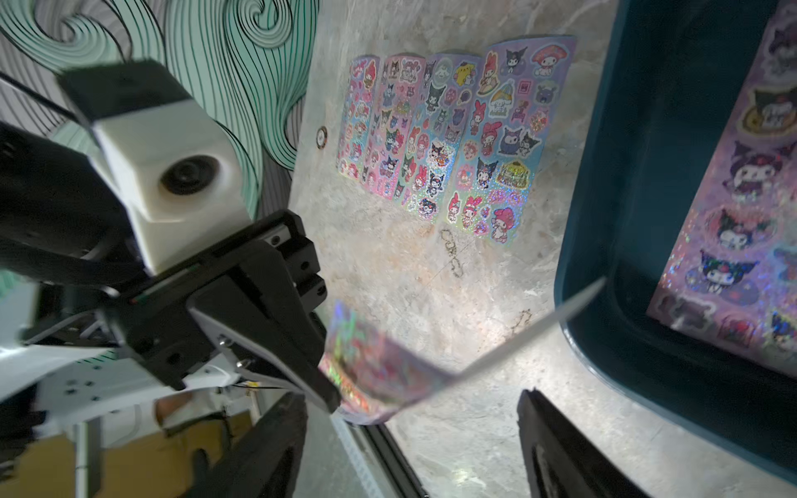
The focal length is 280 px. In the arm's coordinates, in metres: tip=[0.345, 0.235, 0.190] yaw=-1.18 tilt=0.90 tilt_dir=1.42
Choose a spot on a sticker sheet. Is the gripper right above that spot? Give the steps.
Sticker sheet: pixel (521, 66)
Where the gripper would land: (580, 307)
Error right in the picture ≈ -0.049 m
Error up in the picture ≈ 0.191 m
Picture right, in the arm's axes = (cos(yaw), sin(yaw)) = (cos(-1.18), sin(-1.18)) = (0.381, -0.925)
Picture up, in the arm's axes = (-sin(yaw), cos(yaw)) = (0.925, 0.381)
Move = error right × picture right + error up × picture up = -0.049 × (0.381, -0.925) + 0.191 × (0.925, 0.381) = (0.158, 0.118) m
Target = tip + move = (0.345, 0.235) + (0.158, 0.118) = (0.503, 0.353) m
Length of the move = √(0.158² + 0.118²) = 0.197 m
Lined up (within 0.02 m)? 0.197 ≥ 0.02, so no
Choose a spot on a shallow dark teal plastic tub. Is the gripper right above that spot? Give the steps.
Shallow dark teal plastic tub: pixel (682, 49)
Where the gripper would land: (580, 307)
Error right in the picture ≈ 0.052 m
Error up in the picture ≈ 0.163 m
Picture right, in the arm's axes = (cos(yaw), sin(yaw)) = (cos(-1.18), sin(-1.18)) = (0.381, -0.925)
Picture up, in the arm's axes = (-sin(yaw), cos(yaw)) = (0.925, 0.381)
Move = error right × picture right + error up × picture up = 0.052 × (0.381, -0.925) + 0.163 × (0.925, 0.381) = (0.171, 0.014) m
Target = tip + move = (0.345, 0.235) + (0.171, 0.014) = (0.516, 0.249) m
Length of the move = √(0.171² + 0.014²) = 0.172 m
Lined up (within 0.02 m)? 0.172 ≥ 0.02, so no
